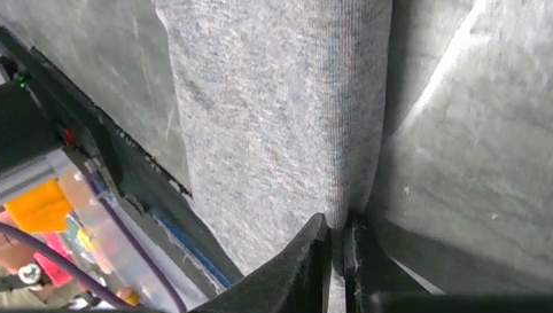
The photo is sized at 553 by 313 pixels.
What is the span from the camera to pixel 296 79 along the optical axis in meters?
0.13

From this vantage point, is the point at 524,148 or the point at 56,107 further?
the point at 56,107

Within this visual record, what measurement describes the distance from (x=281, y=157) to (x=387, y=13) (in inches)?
2.93

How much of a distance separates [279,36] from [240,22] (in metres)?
0.02

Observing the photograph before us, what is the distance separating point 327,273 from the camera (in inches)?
5.55

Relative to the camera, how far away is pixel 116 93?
0.30 metres

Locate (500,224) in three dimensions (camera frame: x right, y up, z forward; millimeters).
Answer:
(48, -15, 101)

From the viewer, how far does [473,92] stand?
0.294ft

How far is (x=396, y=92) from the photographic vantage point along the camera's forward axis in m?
0.11

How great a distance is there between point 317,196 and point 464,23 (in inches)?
3.07

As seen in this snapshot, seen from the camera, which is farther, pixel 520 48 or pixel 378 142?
pixel 378 142

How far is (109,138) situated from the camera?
14.45 inches

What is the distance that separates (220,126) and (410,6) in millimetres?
112

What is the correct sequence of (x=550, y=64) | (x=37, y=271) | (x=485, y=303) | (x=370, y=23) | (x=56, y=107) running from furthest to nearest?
(x=37, y=271) > (x=56, y=107) > (x=370, y=23) > (x=550, y=64) > (x=485, y=303)

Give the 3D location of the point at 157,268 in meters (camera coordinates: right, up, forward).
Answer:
(-0.106, -0.103, 0.479)

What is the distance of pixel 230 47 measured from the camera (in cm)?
15.7

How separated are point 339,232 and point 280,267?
47 mm

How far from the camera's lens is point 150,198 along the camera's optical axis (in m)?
0.36

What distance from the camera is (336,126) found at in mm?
123

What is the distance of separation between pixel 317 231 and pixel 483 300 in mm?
99

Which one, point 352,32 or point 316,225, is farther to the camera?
point 316,225

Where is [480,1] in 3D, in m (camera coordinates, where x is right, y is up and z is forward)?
(0.034, 0.026, 0.079)

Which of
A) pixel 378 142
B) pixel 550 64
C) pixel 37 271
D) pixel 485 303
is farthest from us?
pixel 37 271
